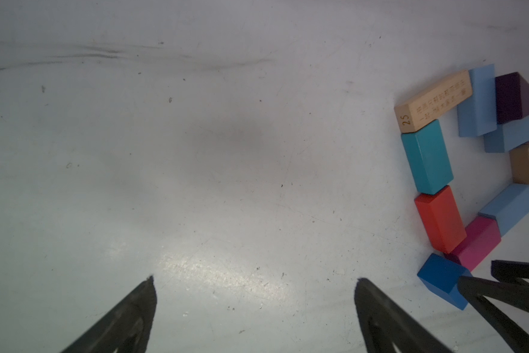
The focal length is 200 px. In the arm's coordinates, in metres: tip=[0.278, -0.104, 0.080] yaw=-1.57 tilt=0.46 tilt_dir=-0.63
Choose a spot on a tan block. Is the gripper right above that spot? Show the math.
Tan block: at (433, 101)
Spot straight below the gripper: (222, 232)
Error right in the picture ≈ 0.184 m
Error up in the picture ≈ 0.099 m
Picture right, in the arm's axes = (cos(yaw), sin(yaw)) = (cos(-1.57), sin(-1.57)) = (0.001, -1.000)
Picture up, in the arm's axes = (-sin(yaw), cos(yaw)) = (1.000, 0.001)
Move = error right * picture right + error up * picture up = 0.184 * (0.001, -1.000) + 0.099 * (1.000, 0.001) = (0.099, -0.184) m
New position = tip + move = (0.278, -0.104) + (0.099, -0.184) = (0.377, -0.288) m
Length of the move = sqrt(0.099^2 + (-0.184)^2) = 0.209 m
Lined up (within 0.02 m)? 0.209 >= 0.02, so no
